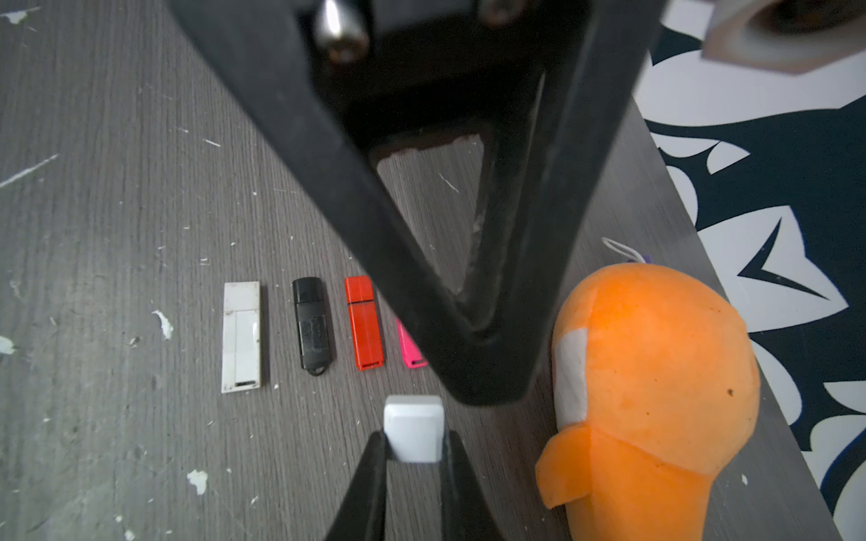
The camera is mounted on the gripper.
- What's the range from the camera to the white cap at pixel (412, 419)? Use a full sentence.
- Along the camera's viewing axis, the white cap at pixel (412, 419) is 3.5 in out.
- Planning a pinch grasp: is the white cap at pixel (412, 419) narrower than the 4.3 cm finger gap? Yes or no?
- yes
